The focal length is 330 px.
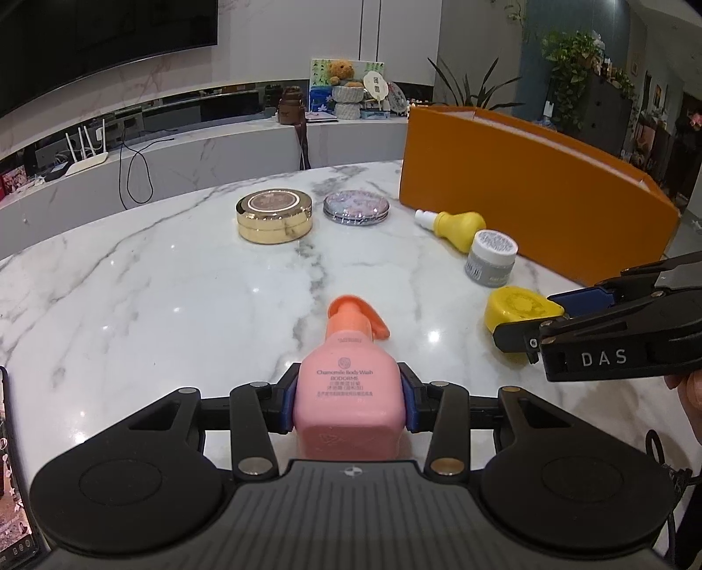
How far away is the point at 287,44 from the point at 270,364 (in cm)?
151.5

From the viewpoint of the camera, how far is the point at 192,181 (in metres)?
1.13

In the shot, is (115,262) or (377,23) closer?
(115,262)

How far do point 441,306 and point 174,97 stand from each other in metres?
1.48

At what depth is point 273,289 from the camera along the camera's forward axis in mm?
238

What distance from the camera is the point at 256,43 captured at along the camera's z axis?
3.538ft

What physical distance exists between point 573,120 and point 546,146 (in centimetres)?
249.1

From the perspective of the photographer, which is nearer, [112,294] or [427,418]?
[427,418]

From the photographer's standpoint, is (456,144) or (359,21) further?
(359,21)

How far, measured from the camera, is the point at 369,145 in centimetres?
137.6

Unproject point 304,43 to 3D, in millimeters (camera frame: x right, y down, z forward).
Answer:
(-217, -1133, 1166)

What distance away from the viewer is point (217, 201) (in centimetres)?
36.2

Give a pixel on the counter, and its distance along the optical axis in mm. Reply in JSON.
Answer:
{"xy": [153, 307], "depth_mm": 215}

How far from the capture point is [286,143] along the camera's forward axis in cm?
121.2

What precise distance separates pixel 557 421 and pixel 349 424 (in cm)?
6.6

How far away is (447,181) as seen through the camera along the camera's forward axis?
0.32 m

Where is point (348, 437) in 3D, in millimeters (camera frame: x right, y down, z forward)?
(-1, 50, 106)

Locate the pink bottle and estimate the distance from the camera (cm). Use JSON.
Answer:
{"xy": [349, 395], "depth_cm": 10.9}

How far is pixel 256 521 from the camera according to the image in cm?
4.5
